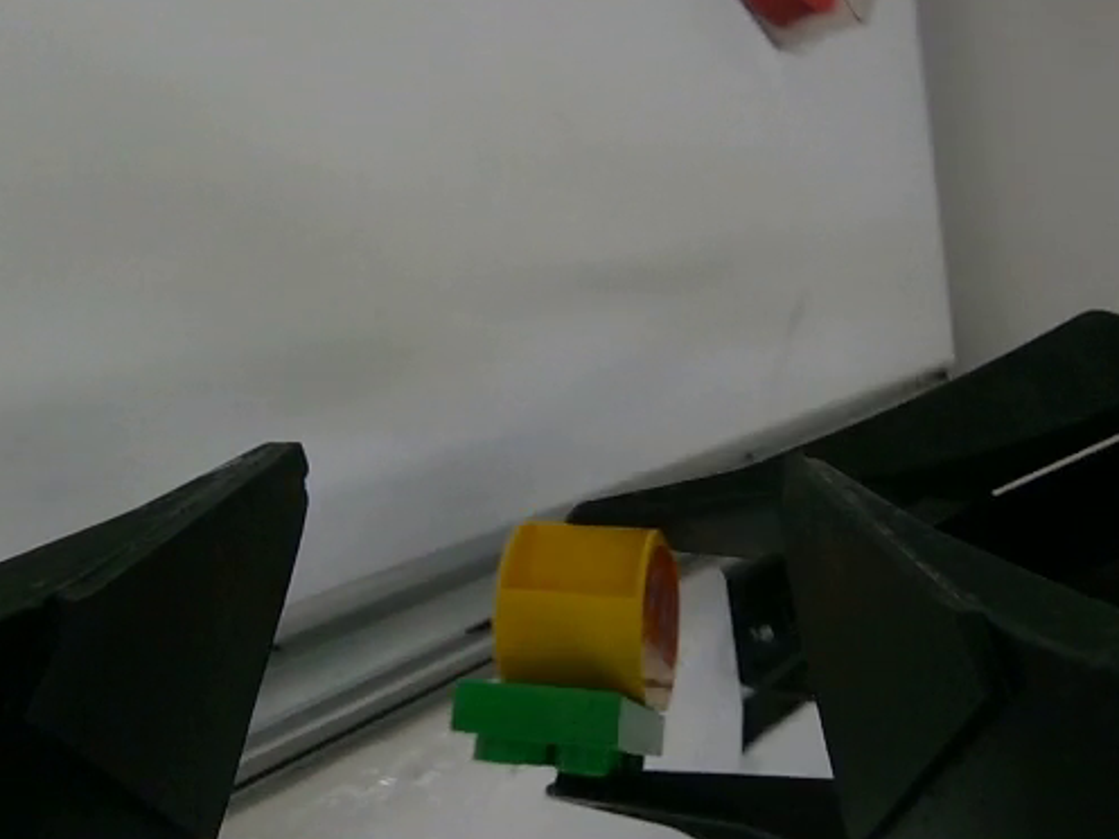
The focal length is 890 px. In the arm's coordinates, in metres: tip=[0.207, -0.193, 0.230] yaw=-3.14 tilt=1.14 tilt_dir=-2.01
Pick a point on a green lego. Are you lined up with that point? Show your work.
Green lego: at (585, 734)
Where the gripper would land if lowered vertically: (132, 452)
Offset right in the picture ≈ 0.019 m
Offset up in the picture ≈ -0.049 m
Picture right, in the arm's axes = (cos(yaw), sin(yaw)) = (cos(-3.14), sin(-3.14)) = (-1.000, -0.002)
Picture up, in the arm's axes = (-sin(yaw), cos(yaw)) = (0.002, -1.000)
Move = offset right × picture right + offset up × picture up = 0.019 × (-1.000, -0.002) + (-0.049) × (0.002, -1.000) = (-0.019, 0.049) m
Goal = tip + move = (0.207, -0.193) + (-0.019, 0.049) = (0.188, -0.144) m
Distance to move = √((-0.019)² + 0.049²) = 0.053 m
Lined up (within 0.02 m)? 0.053 ≥ 0.02, so no
